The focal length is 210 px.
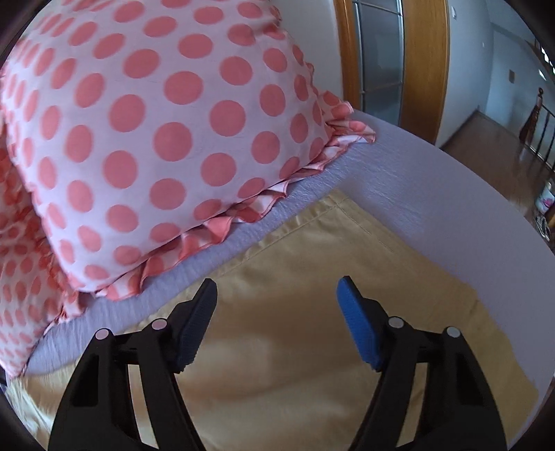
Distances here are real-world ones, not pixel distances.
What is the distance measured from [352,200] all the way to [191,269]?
176 millimetres

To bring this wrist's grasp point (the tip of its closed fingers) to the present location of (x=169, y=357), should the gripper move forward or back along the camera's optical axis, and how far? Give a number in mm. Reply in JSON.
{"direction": "back", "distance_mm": 71}

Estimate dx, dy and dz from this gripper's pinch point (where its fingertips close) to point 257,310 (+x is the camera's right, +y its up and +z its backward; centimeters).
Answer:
(-1.7, -3.1, -3.1)

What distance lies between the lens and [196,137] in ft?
0.429

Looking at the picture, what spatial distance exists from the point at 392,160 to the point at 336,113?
0.101 m

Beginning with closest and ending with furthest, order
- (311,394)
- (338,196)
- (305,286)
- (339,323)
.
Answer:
(311,394) < (339,323) < (305,286) < (338,196)

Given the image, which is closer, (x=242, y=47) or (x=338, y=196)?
(x=242, y=47)

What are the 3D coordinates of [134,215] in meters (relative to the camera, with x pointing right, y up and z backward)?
(-0.105, 0.008, -0.131)

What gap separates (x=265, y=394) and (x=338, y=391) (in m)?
0.052

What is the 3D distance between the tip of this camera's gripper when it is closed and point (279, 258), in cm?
5.8

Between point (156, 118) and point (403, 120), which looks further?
point (403, 120)

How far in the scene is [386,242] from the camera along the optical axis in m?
0.175

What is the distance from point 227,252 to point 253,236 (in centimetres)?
2.9

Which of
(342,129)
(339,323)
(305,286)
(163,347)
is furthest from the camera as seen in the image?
(342,129)

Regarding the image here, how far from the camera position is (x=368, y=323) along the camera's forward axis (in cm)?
7.3

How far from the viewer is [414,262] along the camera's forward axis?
15.8 centimetres

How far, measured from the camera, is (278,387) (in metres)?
0.119

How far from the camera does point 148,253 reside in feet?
0.543

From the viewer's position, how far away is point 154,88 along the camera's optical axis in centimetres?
10.5

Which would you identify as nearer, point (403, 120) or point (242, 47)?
point (242, 47)

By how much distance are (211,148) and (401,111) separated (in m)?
1.551

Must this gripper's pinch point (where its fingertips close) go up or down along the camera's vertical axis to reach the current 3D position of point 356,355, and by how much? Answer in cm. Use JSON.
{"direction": "down", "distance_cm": 5.6}

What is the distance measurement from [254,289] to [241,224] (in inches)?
2.85

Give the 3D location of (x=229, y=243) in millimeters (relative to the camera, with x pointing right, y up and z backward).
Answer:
(-47, -17, -206)

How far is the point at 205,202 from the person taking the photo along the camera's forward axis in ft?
0.526

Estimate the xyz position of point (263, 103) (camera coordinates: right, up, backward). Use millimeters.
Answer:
(-10, 94, -146)

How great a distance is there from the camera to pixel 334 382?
11.5cm
